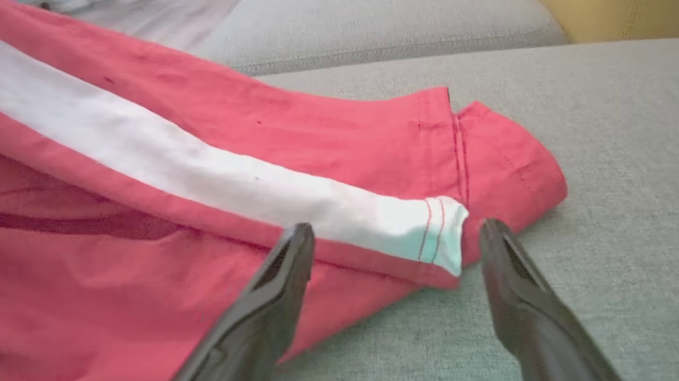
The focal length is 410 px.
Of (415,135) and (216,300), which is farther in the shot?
(415,135)

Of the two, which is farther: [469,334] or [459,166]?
[459,166]

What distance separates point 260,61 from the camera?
0.581 m

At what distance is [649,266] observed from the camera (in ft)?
0.524

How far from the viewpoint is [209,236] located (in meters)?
0.172

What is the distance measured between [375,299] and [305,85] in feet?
0.810

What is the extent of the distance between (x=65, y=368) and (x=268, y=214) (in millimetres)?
86

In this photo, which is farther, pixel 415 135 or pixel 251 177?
pixel 415 135

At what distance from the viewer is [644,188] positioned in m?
0.194

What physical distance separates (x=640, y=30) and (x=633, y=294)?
47.4 cm

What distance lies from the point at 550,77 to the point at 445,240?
8.64 inches

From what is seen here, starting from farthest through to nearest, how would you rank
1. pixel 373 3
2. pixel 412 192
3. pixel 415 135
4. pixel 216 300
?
pixel 373 3
pixel 415 135
pixel 412 192
pixel 216 300

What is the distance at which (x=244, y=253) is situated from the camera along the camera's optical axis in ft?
0.540

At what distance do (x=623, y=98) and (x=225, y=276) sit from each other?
11.10 inches

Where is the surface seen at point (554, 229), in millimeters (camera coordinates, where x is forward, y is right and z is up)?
(183, 102, -19)

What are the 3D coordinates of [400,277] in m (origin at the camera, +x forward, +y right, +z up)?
(0.166, 0.025, -0.036)

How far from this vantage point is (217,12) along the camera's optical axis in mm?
2382

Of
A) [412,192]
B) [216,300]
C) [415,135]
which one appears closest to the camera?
[216,300]

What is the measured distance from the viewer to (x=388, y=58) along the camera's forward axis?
55.7cm

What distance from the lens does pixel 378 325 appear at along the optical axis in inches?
6.45

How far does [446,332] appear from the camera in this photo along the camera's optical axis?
15.6 centimetres

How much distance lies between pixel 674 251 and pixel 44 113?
0.279 metres

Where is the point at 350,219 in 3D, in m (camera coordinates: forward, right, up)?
(0.160, 0.004, -0.011)
